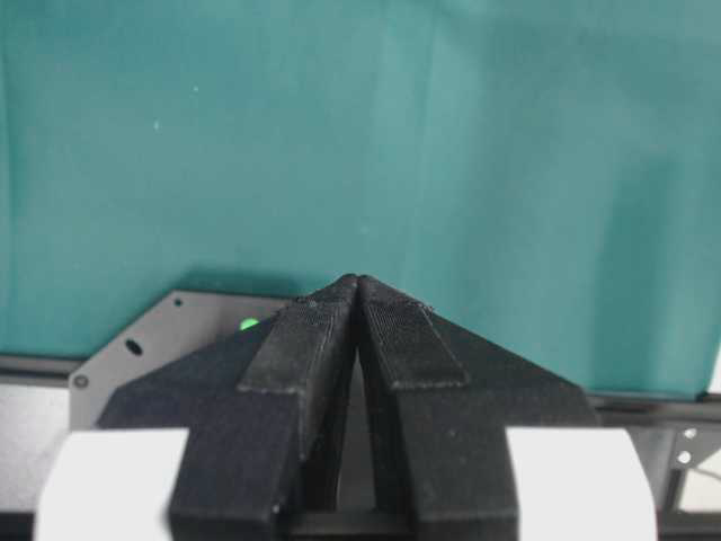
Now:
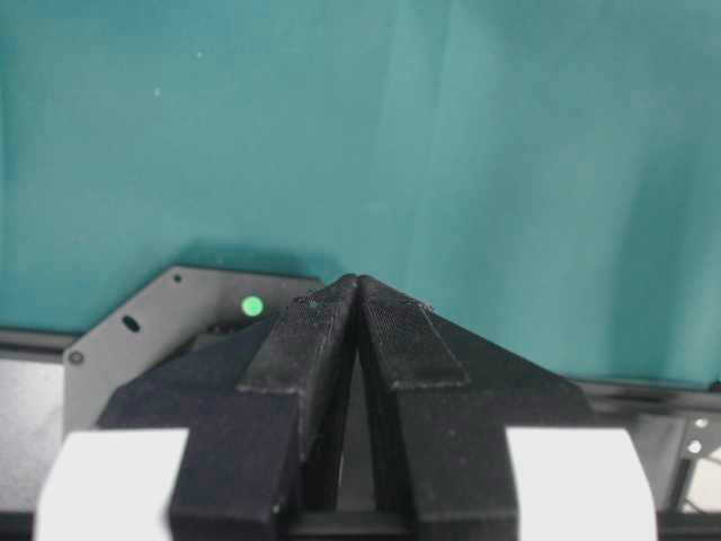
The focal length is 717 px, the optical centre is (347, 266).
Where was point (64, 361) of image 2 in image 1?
[69, 385]
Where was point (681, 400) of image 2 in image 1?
[668, 411]
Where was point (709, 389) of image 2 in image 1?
[696, 399]
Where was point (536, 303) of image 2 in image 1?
[524, 319]
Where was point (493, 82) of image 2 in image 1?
[476, 109]
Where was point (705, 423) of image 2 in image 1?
[694, 433]
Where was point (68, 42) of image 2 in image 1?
[71, 80]
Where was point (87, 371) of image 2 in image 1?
[91, 394]
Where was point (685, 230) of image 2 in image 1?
[665, 246]
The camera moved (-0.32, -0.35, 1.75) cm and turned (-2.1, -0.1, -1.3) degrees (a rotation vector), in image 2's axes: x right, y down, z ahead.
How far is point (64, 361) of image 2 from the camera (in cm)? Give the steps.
Same point in image 1: (69, 385)
Lens distortion: small
With the camera's turn undone = (69, 385) rotated by (2.1, 0.1, 1.3) degrees = (70, 352)
Disparity in y = 352 - 361 = -9 px, too small to triangulate
Depth by eye ≈ 43.8 cm
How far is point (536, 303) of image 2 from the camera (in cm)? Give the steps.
Same point in image 1: (524, 319)
Lens distortion: small
With the camera's turn undone = (524, 319) rotated by (2.1, 0.1, 1.3) degrees = (524, 297)
Disparity in x = 524 - 536 = -12 px
Pixels from centre = 524 - 347 = 177 px
Depth = (focal length · move right - pixels from centre · move ahead) / disparity = (717 · (-0.32) - 177 · 1.75) / (-12) = (-229.44 - 309.75) / (-12) = -539.19 / (-12) = 44.9 cm
